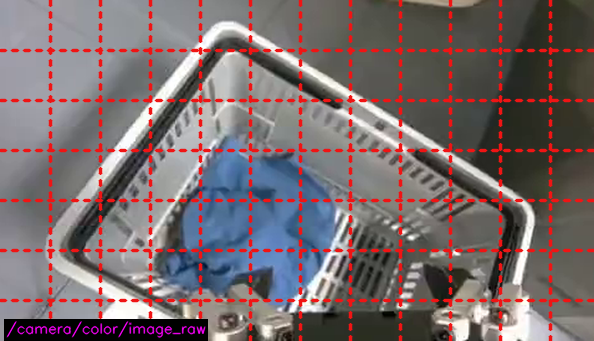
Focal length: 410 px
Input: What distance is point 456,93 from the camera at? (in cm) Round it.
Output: 83cm, roughly.
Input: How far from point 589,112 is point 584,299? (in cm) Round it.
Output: Somewhere around 28cm.
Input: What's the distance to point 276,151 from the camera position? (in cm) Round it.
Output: Approximately 64cm.
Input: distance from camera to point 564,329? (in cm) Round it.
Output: Somewhere near 67cm.
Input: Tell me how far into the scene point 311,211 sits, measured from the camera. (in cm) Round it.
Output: 61cm from the camera.
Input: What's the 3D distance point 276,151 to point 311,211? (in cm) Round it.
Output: approx 11cm
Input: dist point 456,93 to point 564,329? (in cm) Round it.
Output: roughly 49cm
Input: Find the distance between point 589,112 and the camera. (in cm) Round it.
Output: 53cm or so.
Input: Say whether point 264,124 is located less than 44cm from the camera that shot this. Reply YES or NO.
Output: NO.
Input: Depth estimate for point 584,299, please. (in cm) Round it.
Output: It's 57cm away.
